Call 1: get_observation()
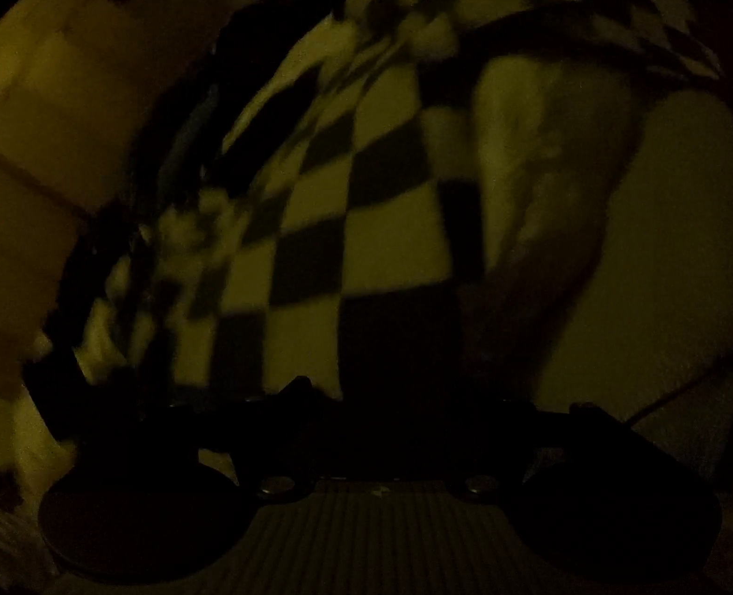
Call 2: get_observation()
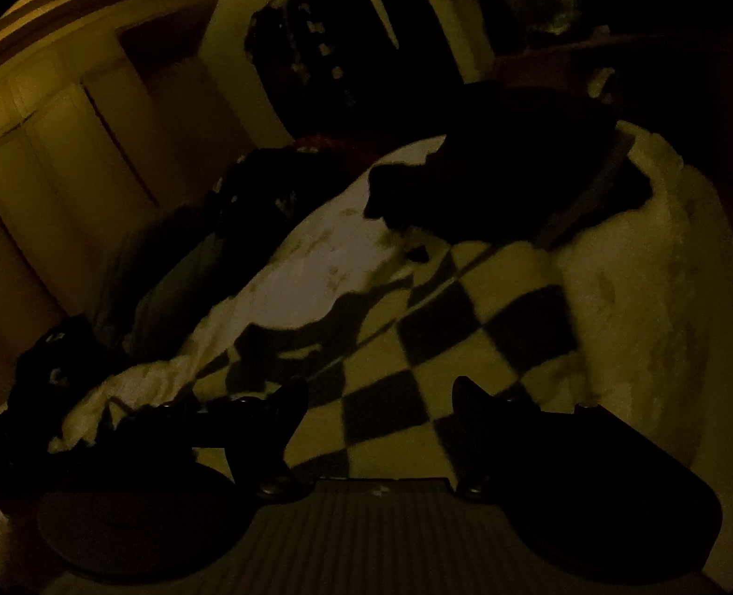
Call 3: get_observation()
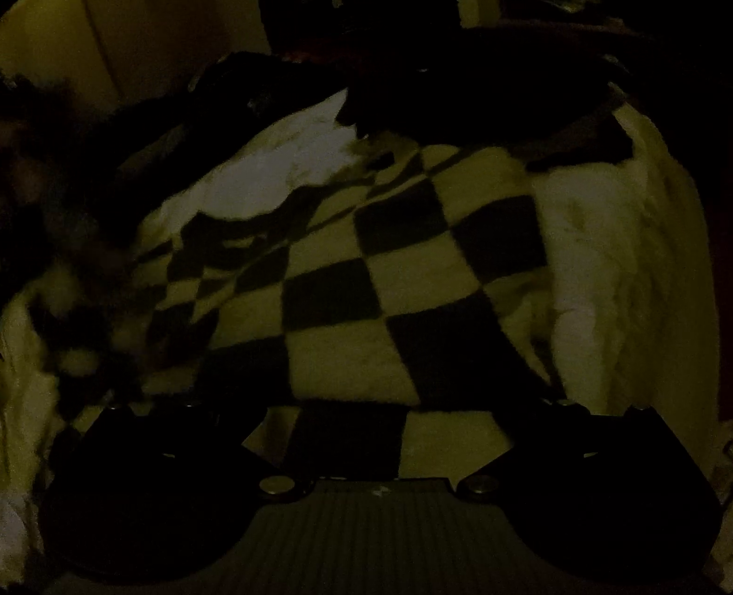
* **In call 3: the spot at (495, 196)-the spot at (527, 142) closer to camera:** The spot at (495, 196).
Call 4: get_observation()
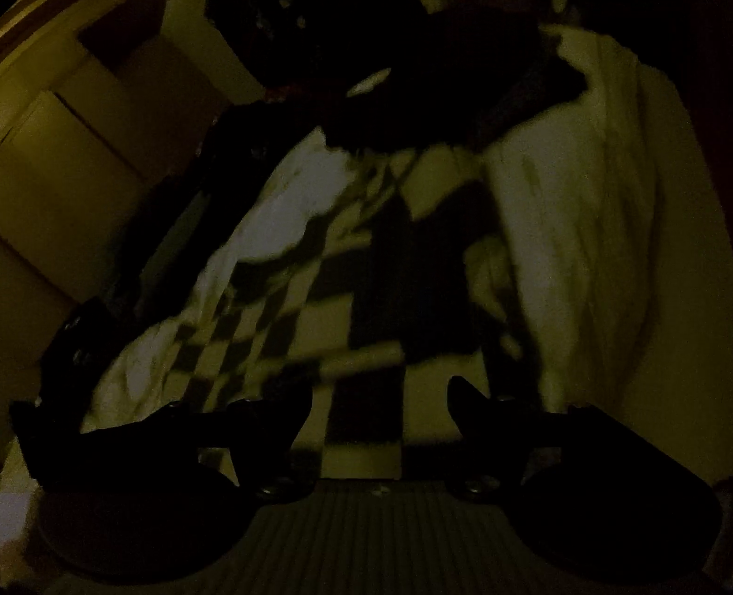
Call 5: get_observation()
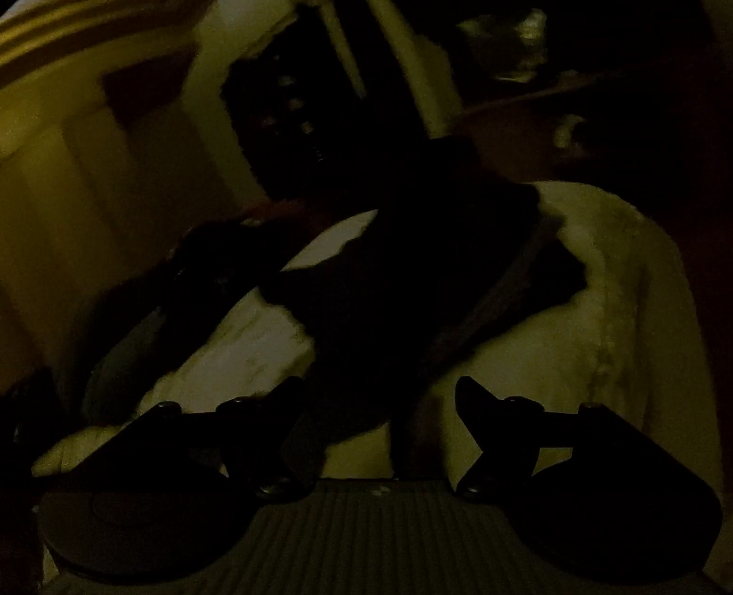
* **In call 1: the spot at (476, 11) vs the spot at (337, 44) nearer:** The spot at (476, 11).
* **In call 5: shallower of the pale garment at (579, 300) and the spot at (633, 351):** The spot at (633, 351).
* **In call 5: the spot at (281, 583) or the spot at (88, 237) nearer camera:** The spot at (281, 583).
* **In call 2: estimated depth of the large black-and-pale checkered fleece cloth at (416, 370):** 20.0 cm.
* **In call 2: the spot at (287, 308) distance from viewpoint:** 38.1 cm.
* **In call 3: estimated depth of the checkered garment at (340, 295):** 17.2 cm.
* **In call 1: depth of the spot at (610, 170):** 13.9 cm.
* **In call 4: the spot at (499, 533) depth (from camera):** 4.3 cm.
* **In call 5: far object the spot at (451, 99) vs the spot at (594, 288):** The spot at (451, 99).
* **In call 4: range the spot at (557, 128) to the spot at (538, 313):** 16.3 cm.
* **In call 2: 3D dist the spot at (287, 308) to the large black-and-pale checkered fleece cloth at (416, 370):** 21.9 cm.
